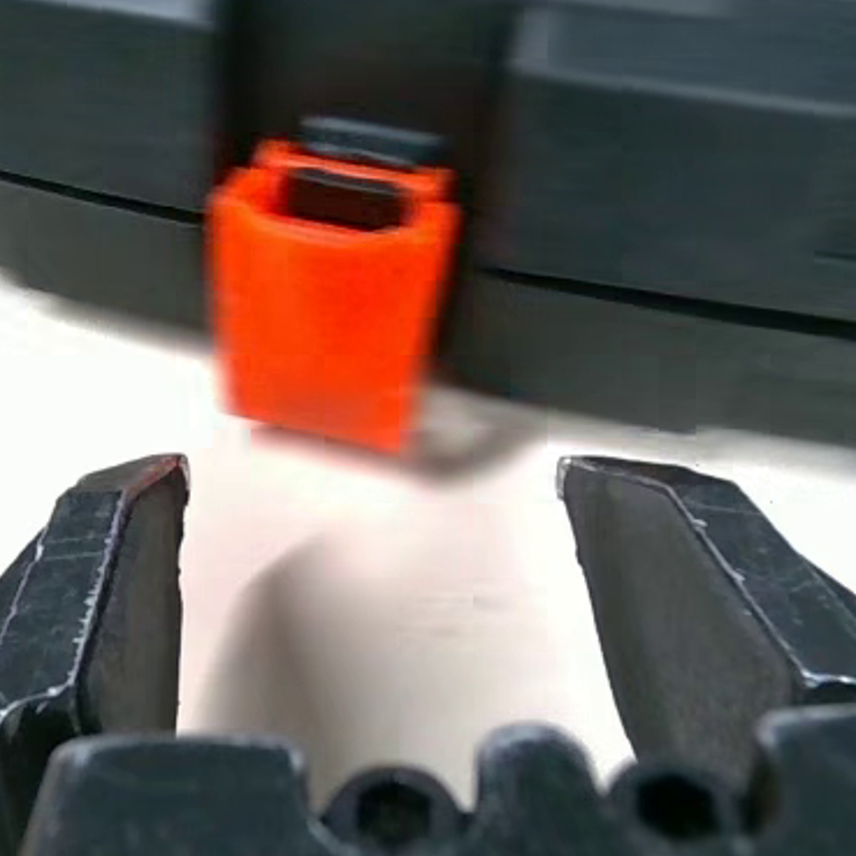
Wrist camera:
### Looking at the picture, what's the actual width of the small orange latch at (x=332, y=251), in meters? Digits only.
0.03

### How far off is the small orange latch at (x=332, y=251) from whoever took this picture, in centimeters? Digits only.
11

